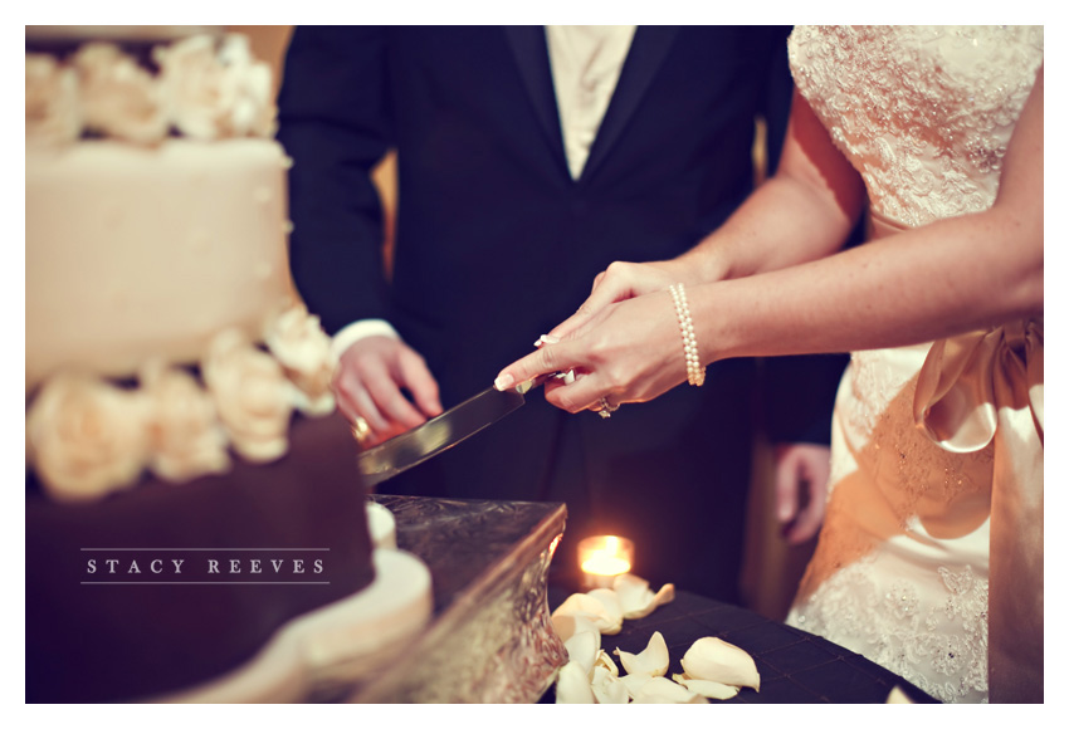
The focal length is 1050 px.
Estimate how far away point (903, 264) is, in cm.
71.6
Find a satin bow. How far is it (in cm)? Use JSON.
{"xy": [1008, 416], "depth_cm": 76.8}
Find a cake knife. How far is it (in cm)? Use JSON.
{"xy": [442, 433], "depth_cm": 79.6}
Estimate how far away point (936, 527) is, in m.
0.842
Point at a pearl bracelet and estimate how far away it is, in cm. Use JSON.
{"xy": [688, 337], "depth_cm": 77.8}
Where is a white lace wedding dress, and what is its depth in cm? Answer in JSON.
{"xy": [928, 389], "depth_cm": 77.2}
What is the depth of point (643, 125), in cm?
96.9
